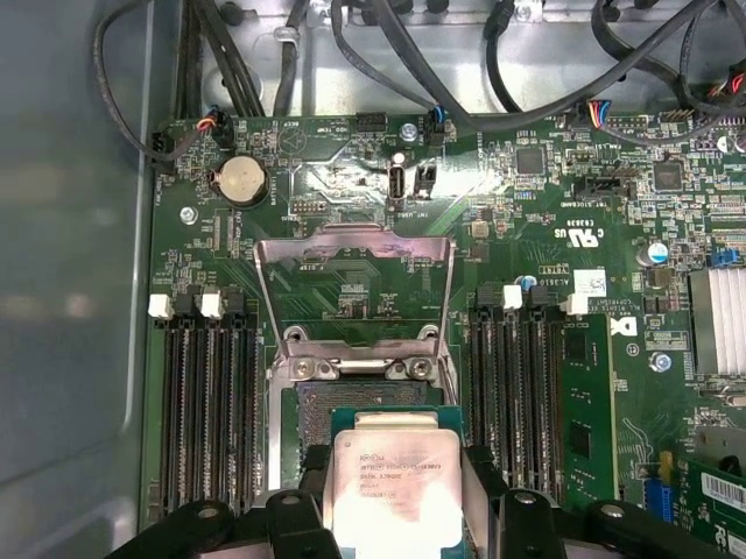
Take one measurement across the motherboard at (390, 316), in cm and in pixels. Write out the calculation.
True size ≈ 21.8 cm
Edge pixels: (152, 319), (706, 314)
Apparent size = √((706 − 152)² + (319 − 314)²) = 554 px
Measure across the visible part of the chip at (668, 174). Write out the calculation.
True size ≈ 1.3 cm
Edge pixels: (668, 161), (668, 190)
Apparent size = 190 − 161 = 29 px
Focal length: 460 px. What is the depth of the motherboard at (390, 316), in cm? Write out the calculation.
Depth = focal length × true size / apparent size = 460 × 21.8 / 554 = 18.1 cm
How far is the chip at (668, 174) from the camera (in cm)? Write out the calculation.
Depth = focal length × true size / apparent size = 460 × 1.3 / 29 = 20.6 cm
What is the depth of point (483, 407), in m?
0.184
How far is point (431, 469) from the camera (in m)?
0.136
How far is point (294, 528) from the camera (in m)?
0.090
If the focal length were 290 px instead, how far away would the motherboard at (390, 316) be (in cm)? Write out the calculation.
Depth = focal length × true size / apparent size = 290 × 21.8 / 554 = 11.4 cm
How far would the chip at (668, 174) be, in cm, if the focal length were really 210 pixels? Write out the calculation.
Depth = focal length × true size / apparent size = 210 × 1.3 / 29 = 9.4 cm
